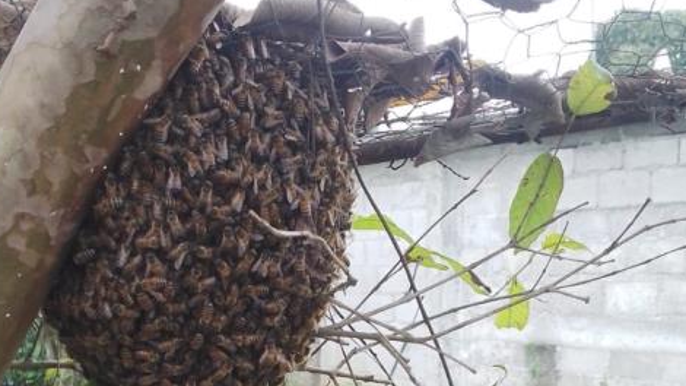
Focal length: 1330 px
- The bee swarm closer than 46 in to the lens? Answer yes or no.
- yes
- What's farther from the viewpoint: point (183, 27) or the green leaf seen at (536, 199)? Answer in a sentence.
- I'd go with the green leaf seen at (536, 199).
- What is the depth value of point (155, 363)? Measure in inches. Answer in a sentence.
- The depth is 31.3 in.
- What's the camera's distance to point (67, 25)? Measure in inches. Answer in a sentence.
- It's about 28.1 in away.
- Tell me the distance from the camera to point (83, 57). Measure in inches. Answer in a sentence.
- It's 28.0 in away.
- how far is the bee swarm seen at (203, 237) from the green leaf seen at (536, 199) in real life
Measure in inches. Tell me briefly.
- ~12.1 in
